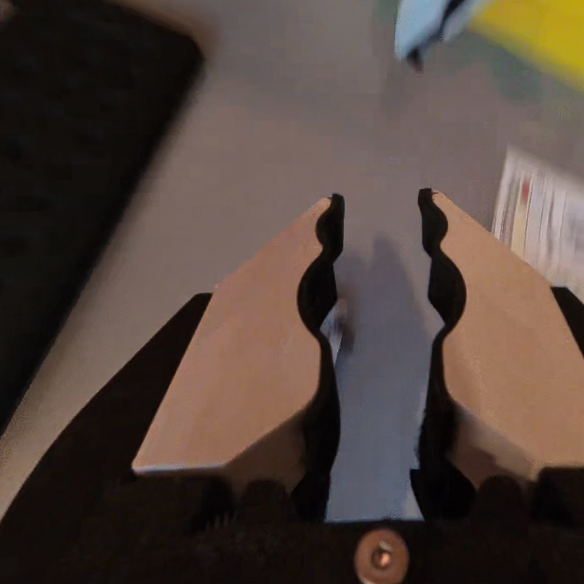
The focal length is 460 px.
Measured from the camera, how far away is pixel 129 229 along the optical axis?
0.925ft

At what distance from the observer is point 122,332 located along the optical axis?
27.0cm

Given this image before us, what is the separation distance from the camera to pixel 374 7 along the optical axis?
33.7 cm

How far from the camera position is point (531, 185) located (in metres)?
0.319

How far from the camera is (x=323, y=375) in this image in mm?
79

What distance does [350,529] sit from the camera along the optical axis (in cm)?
5.6

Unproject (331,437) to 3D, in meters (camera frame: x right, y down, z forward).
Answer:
(0.026, 0.077, 0.262)

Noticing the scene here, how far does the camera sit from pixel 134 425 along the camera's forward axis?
0.078 metres

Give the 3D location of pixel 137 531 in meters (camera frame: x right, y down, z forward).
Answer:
(-0.017, 0.028, 0.065)

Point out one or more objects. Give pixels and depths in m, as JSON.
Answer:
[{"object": "booklet", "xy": [565, 241], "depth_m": 0.310}]

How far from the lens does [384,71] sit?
326 mm
